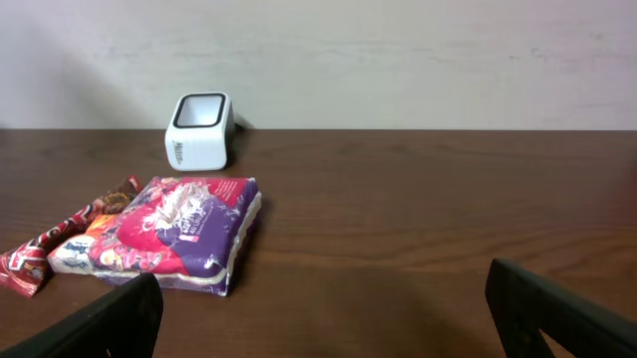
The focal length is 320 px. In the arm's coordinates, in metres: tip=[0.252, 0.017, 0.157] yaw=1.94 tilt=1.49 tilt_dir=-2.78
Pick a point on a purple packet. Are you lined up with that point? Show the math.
Purple packet: at (184, 234)
Where the gripper would land if lowered vertically: below the image
Error right in the image ≈ -0.117 m
Error up in the image ≈ 0.155 m
Image right, in the arm's axes = (cos(yaw), sin(yaw)) = (cos(1.94), sin(1.94)) = (-0.361, 0.933)
Image up, in the arm's axes = (-sin(yaw), cos(yaw)) = (-0.933, -0.361)
Move = error right · image right + error up · image up = -0.117 · (-0.361, 0.933) + 0.155 · (-0.933, -0.361) = (-0.102, -0.165) m
Target = tip + move = (0.252, 0.017) + (-0.102, -0.165) = (0.150, -0.148) m
Length of the move = √((-0.102)² + (-0.165)²) = 0.194 m
Lined up (within 0.02 m)? 0.194 ≥ 0.02, so no
